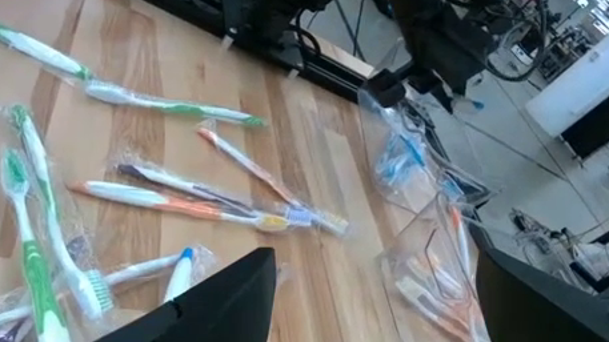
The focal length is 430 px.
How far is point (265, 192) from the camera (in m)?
0.446
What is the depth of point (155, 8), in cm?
52.6
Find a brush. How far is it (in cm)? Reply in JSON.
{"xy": [117, 192], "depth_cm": 32.6}
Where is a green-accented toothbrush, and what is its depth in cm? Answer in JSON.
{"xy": [52, 334], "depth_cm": 22.5}
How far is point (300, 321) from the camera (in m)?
0.369
